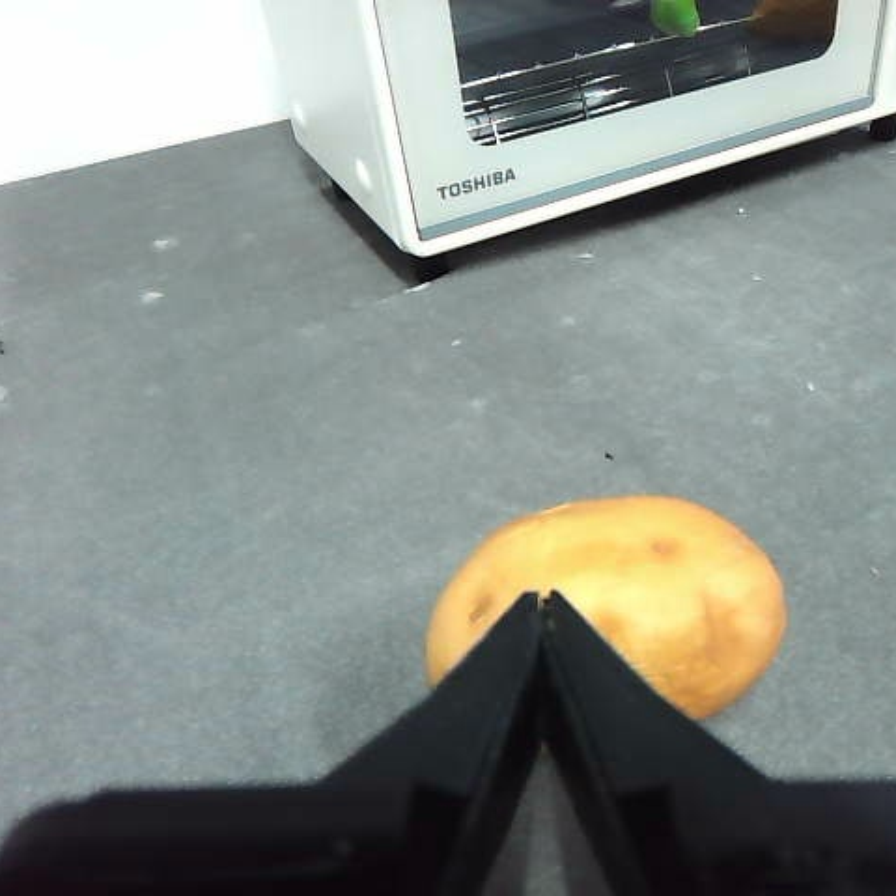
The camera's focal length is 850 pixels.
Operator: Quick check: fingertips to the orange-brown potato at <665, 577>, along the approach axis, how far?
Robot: 70 millimeters forward.
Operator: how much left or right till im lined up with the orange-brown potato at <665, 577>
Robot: 28 millimeters right or so.
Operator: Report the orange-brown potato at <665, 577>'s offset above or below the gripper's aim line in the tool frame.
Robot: It's 26 millimeters down.
